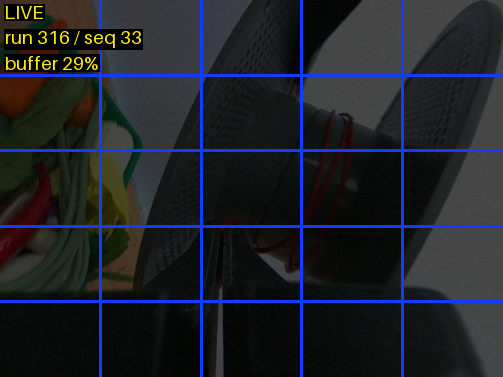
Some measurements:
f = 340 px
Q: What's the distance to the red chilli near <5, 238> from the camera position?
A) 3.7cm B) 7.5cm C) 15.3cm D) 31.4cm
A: D
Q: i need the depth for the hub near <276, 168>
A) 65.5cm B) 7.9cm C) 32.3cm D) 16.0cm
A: D
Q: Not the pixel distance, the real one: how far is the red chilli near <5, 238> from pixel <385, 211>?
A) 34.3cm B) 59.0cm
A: A
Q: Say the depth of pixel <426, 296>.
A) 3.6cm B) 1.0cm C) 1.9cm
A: A
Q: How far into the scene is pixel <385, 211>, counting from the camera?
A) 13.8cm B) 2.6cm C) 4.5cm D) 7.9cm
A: A
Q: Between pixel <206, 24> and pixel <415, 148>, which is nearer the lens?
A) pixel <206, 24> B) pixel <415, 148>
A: B
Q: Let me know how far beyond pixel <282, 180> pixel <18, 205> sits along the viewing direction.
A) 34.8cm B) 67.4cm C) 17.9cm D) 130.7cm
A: C
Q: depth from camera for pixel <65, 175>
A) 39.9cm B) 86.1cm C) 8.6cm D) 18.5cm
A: A
